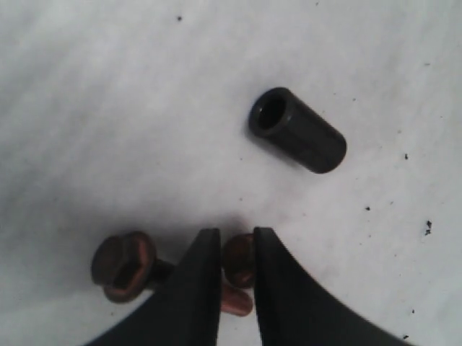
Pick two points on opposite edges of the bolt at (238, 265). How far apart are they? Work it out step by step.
True span ≈ 1.8 cm
Endpoints: (238, 234), (238, 287)
Span in the image = 287 − 234 = 53 px
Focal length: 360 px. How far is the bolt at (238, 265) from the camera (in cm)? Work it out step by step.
Depth = focal length × true span ÷ span in the image = 360 × 1.8 ÷ 53 = 12.2 cm
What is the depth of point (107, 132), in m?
0.10
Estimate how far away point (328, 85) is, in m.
0.13
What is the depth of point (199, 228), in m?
0.12
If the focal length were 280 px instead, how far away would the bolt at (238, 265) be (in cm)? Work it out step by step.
Depth = focal length × true span ÷ span in the image = 280 × 1.8 ÷ 53 = 9.5 cm
